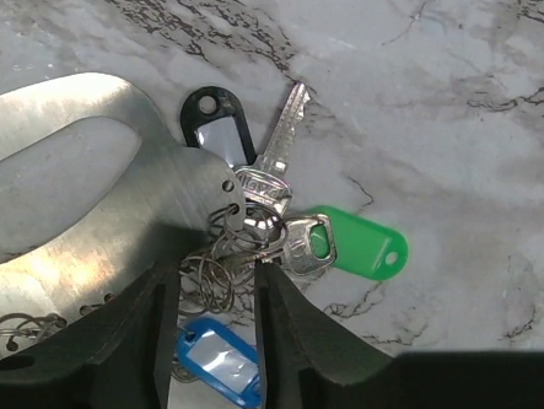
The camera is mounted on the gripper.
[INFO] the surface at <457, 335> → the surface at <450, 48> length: 12.2cm
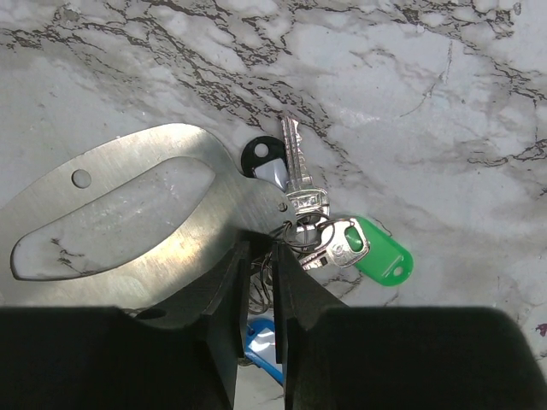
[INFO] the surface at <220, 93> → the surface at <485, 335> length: 13.3cm
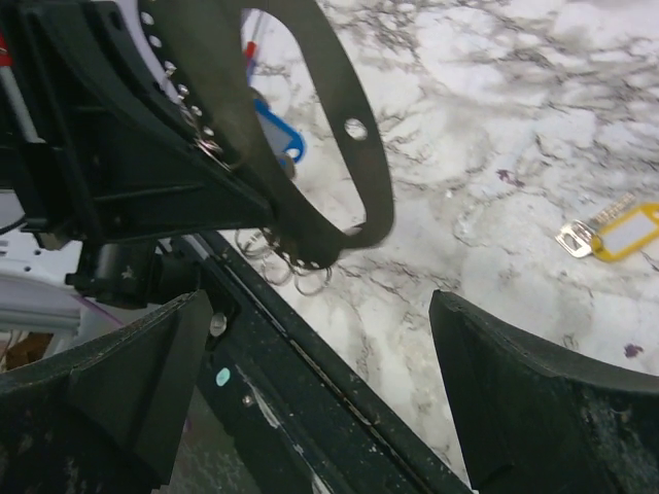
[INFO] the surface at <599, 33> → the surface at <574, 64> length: 2.7cm
